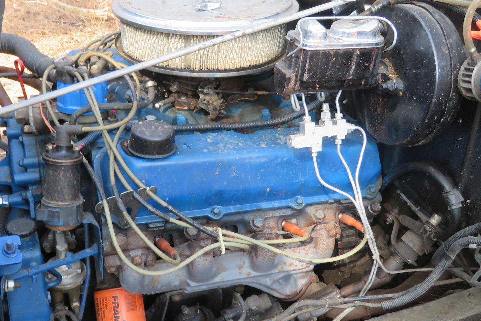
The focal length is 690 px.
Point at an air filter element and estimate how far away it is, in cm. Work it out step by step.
Position in the image: (200, 22)
Opposite edges: (121, 22), (285, 27)
Apparent size = √((285 - 121)² + (27 - 22)²) = 164 px
Actual size ≈ 33.0 cm
Distance = focal length × actual size / apparent size = 690 × 33.0 / 164 = 138.8 cm
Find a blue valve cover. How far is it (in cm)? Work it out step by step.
Position in the image: (246, 173)
Opposite edges: (100, 175), (381, 170)
Apparent size = √((381 - 100)² + (175 - 170)²) = 281 px
Actual size ≈ 54.9 cm
Distance = focal length × actual size / apparent size = 690 × 54.9 / 281 = 134.8 cm
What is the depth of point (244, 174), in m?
1.33
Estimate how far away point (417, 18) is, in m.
1.23
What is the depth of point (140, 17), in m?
1.34
